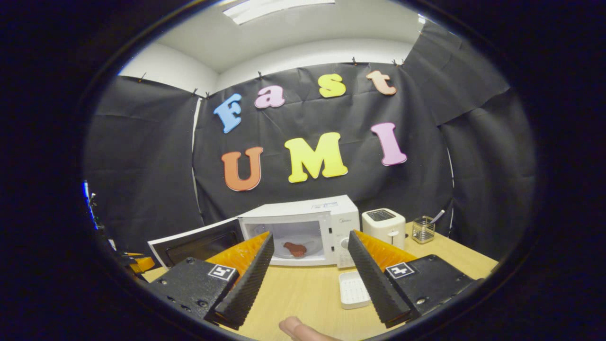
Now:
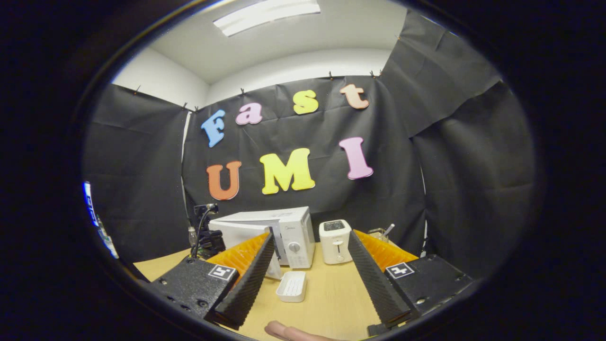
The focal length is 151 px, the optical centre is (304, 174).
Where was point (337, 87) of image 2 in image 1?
[362, 72]
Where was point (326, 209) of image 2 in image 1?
[360, 197]
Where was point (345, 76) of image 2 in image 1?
[369, 63]
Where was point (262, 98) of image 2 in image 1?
[283, 81]
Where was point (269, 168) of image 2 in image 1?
[296, 153]
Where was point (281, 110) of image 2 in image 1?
[305, 93]
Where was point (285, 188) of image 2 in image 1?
[315, 176]
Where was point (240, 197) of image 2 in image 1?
[263, 186]
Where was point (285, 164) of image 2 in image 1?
[313, 149]
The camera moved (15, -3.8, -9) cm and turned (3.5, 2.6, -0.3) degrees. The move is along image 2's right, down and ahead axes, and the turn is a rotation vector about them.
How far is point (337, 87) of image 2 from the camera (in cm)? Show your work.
In image 1: (362, 72)
Lens distortion: too large to triangulate
Estimated depth ≈ 104.0 cm
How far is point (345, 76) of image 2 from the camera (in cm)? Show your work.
In image 1: (369, 63)
Lens distortion: too large to triangulate
Estimated depth ≈ 103.7 cm
